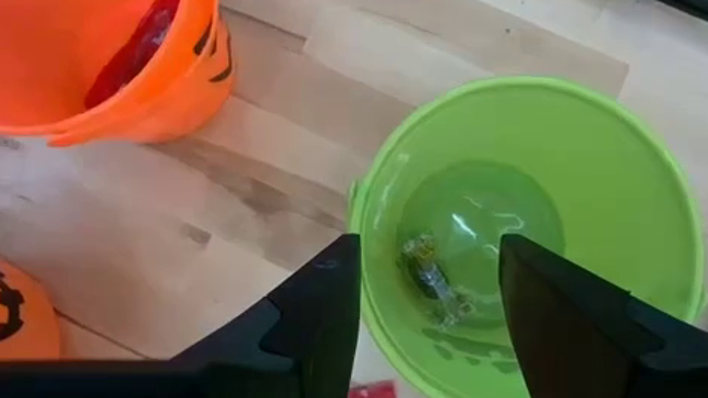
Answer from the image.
| depth to the spot at pixel (159, 238) (centimetres) | 33.1 |
| depth to the spot at pixel (93, 83) (centimetres) | 33.9 |
| depth to the spot at pixel (310, 24) (centimetres) | 33.5 |
| depth to the spot at pixel (335, 50) (centimetres) | 33.2 |
| depth to the spot at pixel (672, 23) (centimetres) | 31.2 |
| depth to the spot at pixel (400, 68) (centimetres) | 32.7 |
